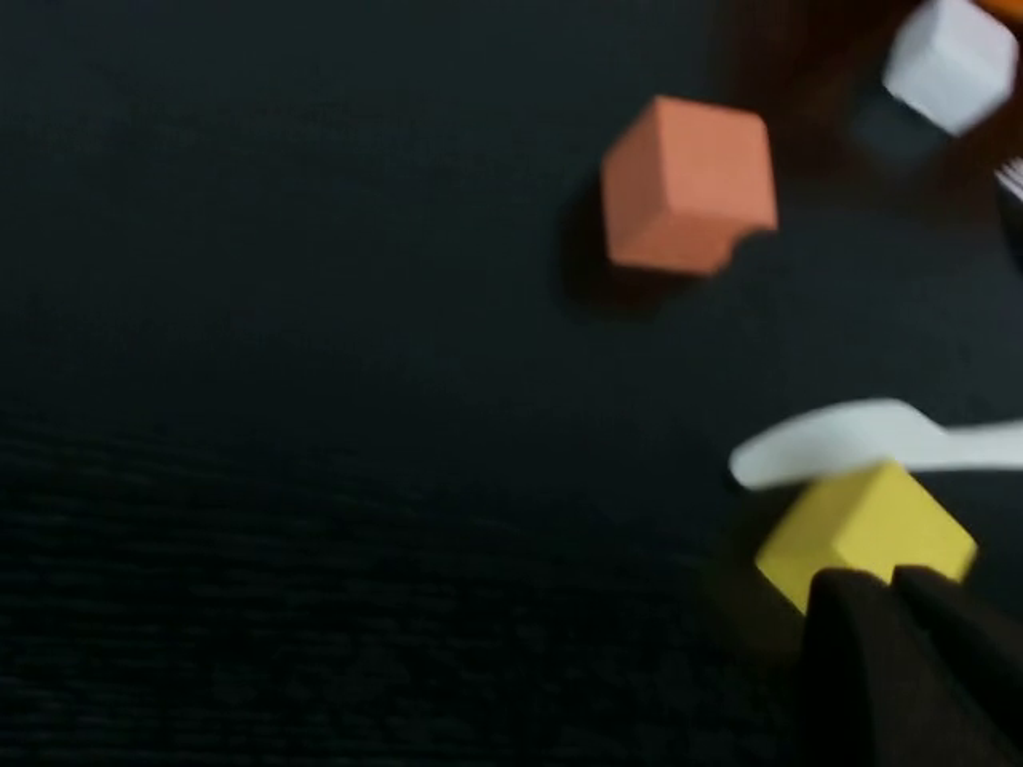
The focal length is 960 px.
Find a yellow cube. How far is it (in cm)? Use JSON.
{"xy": [863, 534], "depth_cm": 25.1}
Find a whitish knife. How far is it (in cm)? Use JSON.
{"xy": [863, 445], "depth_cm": 30.0}
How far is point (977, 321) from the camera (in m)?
0.35
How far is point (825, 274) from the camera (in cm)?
33.2
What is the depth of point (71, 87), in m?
0.26
